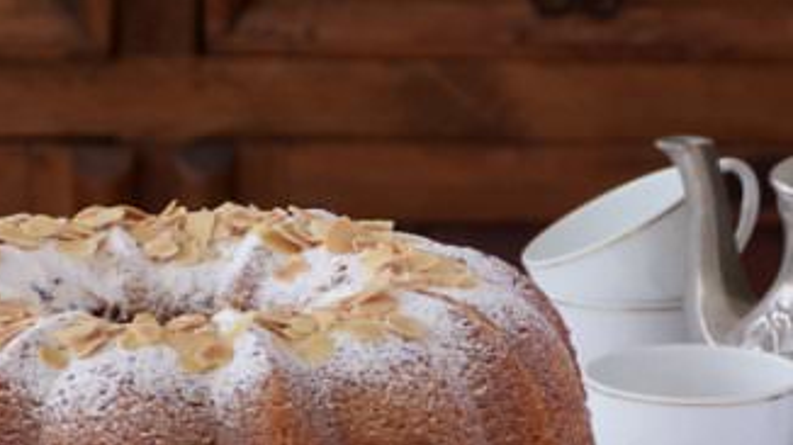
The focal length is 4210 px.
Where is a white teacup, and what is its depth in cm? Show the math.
Pixel: (631, 241)
Edge pixels: (533, 278), (760, 190)
Span in the image = sqrt((760 - 533)**2 + (278 - 190)**2) = 243 px
Physical span ~ 9.9 cm
Depth = focal length * physical span / span in the image = 4210 * 9.9 / 243 = 171.5 cm
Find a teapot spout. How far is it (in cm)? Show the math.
Pixel: (709, 244)
Edge pixels: (692, 137), (726, 341)
Span in the image = sqrt((726 - 692)**2 + (341 - 137)**2) = 207 px
Physical span ~ 8.3 cm
Depth = focal length * physical span / span in the image = 4210 * 8.3 / 207 = 168.8 cm
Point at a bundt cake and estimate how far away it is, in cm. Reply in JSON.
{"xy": [173, 431], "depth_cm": 118.0}
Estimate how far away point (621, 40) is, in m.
2.568
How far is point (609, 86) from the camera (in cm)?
258.4
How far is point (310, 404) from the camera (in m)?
1.193
